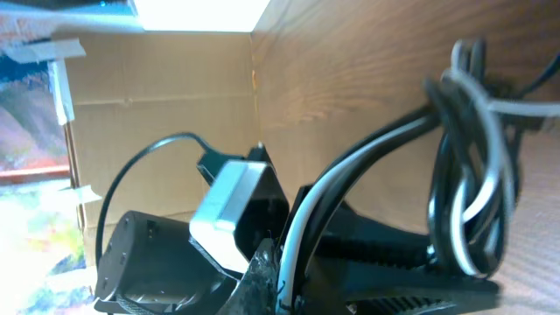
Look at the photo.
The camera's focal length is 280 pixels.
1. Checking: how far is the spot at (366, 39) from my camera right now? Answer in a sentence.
The camera is separated from the spot at (366, 39) by 0.408 m.
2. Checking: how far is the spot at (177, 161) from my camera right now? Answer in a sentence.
The camera is separated from the spot at (177, 161) by 0.979 m.
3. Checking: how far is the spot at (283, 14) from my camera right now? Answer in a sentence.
The camera is separated from the spot at (283, 14) by 0.703 m.
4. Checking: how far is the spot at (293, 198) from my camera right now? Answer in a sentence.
The camera is separated from the spot at (293, 198) by 0.772 m.
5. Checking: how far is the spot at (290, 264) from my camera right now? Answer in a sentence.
The camera is separated from the spot at (290, 264) by 0.073 m.
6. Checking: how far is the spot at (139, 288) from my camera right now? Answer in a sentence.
The camera is separated from the spot at (139, 288) by 0.177 m.
